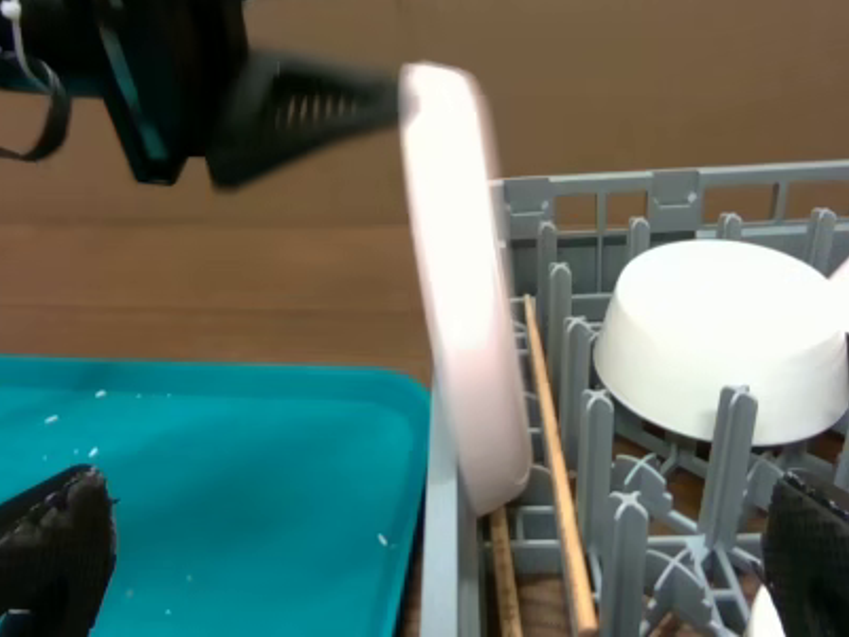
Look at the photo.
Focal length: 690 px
1. From the camera, how far is the thin light wooden chopstick at pixel (566, 523), in inches? Tell me briefly.
About 10.7 inches.
2. how far is the white round bowl at pixel (723, 312) away from the gripper tips
Answer in inches. Tell me briefly.
Estimated at 9.3 inches.
3. Vertically, in the gripper's view, how far is the thin light wooden chopstick at pixel (566, 523) from the jaws' center line, in inches? Tell me briefly.
Approximately 5.5 inches down.
4. what's the side-to-side gap from the fingers to the thin light wooden chopstick at pixel (566, 523)
Answer in inches. Tell me briefly.
Looks like 2.0 inches to the right.
